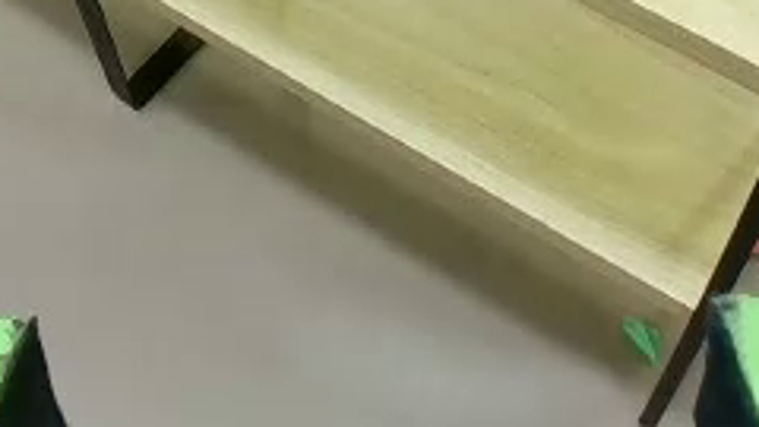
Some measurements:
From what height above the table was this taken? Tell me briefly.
It's 0.64 m up.
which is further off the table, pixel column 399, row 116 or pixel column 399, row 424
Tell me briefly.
It's pixel column 399, row 116.
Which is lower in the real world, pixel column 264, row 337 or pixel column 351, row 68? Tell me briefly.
It's pixel column 264, row 337.
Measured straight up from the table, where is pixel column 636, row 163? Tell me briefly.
Its height is 0.16 m.
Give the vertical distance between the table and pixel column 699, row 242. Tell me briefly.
It's 0.16 m up.
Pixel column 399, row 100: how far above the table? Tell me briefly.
Its height is 0.16 m.
